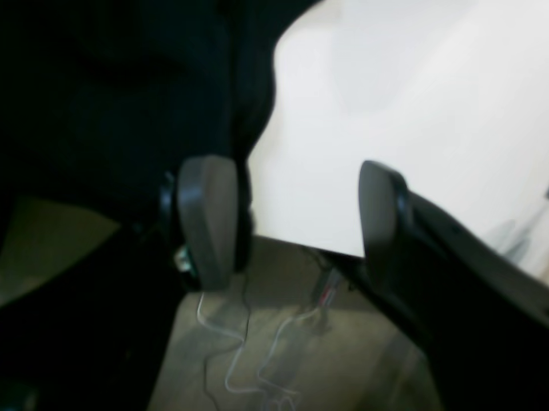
The spot at pixel column 235, row 319: how much farther than the spot at pixel column 206, row 110?
37in
How much distance separates the camera from the spot at pixel column 337, row 305?
49in
How far away from the viewer does the spot at pixel column 273, row 145 sit?
7in
In this photo, does the spot at pixel column 319, row 353 lie less than 37in from the point the shot was taken from? Answer yes or no.
No
Is the spot at pixel column 284, row 339 nearer than 100in to the camera or not? Answer yes or no.
Yes
How far away does the spot at pixel column 419, row 153 sit from the point where this was shot?
9in
Find the distance between the spot at pixel column 206, row 110 and the spot at pixel column 235, row 319.
41in
